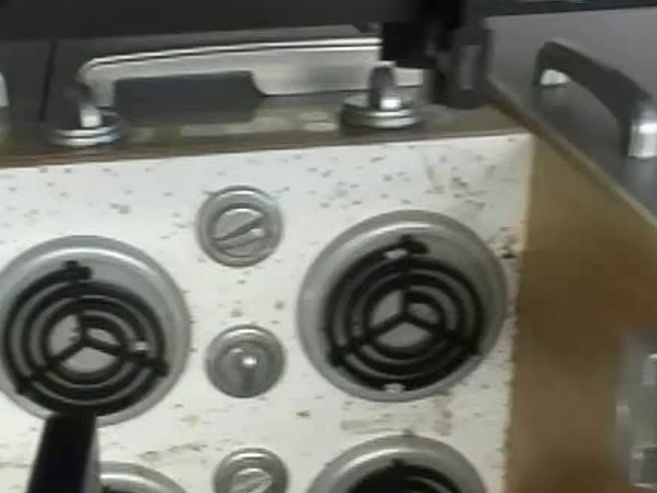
Judging by eye, the white stove panel at (249, 422) is 73.8cm from the camera.
The estimated distance from the white stove panel at (249, 422) to pixel (526, 271) is 20.5cm.
From the lens, pixel (354, 325) is about 71.7cm away.
